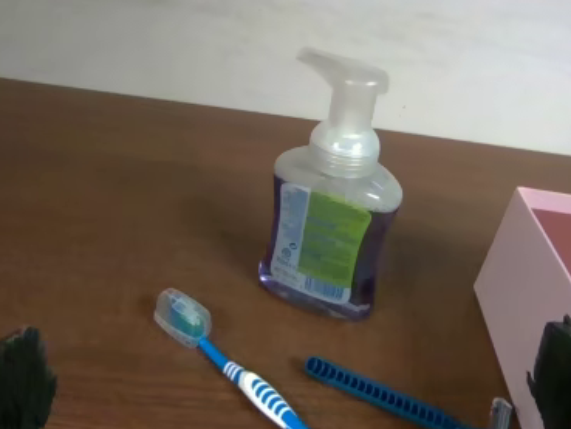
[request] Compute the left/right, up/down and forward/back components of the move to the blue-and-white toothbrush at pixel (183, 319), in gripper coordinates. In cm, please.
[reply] Shift 6.8cm left, 13.7cm down and 16.0cm forward.
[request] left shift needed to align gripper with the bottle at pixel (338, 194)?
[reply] No
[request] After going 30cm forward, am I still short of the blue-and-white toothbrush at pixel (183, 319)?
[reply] No
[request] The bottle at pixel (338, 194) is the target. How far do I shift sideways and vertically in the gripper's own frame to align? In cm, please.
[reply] Shift 2.4cm right and 6.6cm down.
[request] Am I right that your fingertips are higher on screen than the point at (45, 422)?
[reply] Yes.
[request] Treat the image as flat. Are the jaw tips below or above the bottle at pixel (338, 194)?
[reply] The jaw tips appear below the bottle at pixel (338, 194) in the image.
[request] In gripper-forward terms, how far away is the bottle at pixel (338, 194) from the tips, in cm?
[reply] 18.6cm from the fingertips.
